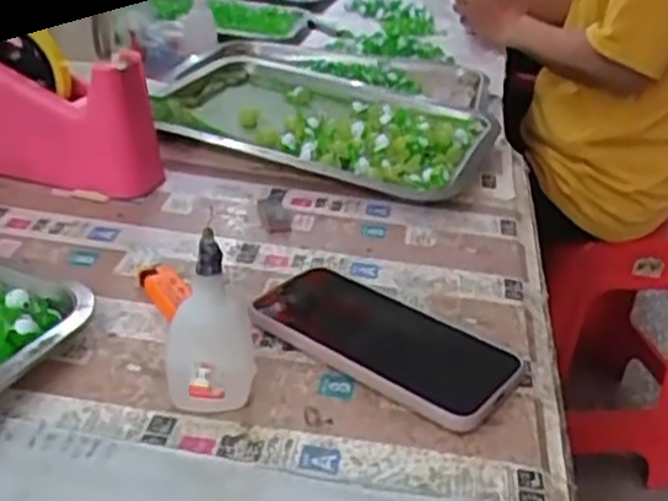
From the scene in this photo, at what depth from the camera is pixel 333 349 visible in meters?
0.480

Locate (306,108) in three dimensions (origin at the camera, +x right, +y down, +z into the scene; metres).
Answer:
(-0.028, -0.144, 0.818)

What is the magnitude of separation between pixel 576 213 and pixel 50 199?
2.862ft

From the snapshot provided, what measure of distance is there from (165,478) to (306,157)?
0.369 m

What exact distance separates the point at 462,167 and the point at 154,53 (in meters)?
0.531

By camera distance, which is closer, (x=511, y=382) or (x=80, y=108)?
(x=511, y=382)

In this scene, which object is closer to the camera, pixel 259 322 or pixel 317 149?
pixel 259 322

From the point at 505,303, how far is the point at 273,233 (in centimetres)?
18.4

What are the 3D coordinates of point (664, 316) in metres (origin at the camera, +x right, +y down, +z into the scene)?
(0.897, 0.178, 2.147)

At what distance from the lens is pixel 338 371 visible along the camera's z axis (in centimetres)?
46.9

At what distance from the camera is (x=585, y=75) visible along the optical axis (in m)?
1.214

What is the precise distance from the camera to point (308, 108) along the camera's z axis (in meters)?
0.818

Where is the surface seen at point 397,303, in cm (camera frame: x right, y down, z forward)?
(4.2, 3.6, 53.4)

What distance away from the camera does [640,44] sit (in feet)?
3.406

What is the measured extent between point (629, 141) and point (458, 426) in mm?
861

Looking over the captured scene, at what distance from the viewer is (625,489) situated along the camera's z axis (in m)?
1.513

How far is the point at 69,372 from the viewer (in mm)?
462

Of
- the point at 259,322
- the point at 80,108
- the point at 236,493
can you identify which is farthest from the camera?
the point at 80,108

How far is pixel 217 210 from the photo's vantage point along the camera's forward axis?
66.2 cm

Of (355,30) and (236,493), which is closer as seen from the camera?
(236,493)

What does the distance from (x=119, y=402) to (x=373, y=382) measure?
14.1 centimetres

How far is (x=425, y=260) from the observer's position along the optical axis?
0.603 meters

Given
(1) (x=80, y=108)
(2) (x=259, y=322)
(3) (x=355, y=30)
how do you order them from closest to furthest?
(2) (x=259, y=322) → (1) (x=80, y=108) → (3) (x=355, y=30)
